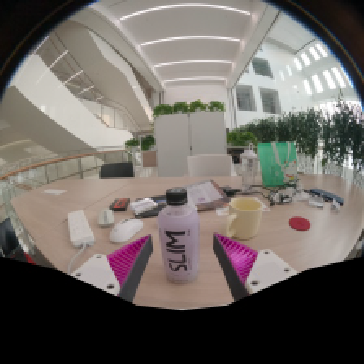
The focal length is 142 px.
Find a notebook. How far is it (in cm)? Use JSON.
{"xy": [207, 195], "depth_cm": 59.4}
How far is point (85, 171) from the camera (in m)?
3.424
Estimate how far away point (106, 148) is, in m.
3.837
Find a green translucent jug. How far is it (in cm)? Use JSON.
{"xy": [277, 163], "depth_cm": 66.9}
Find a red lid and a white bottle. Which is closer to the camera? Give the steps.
Red lid: at (299, 223), depth ≈ 31.9 cm
White bottle: at (179, 224), depth ≈ 16.5 cm
Compare the depths: 16.5 < 31.9
Closer: white bottle
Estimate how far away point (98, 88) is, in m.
4.220
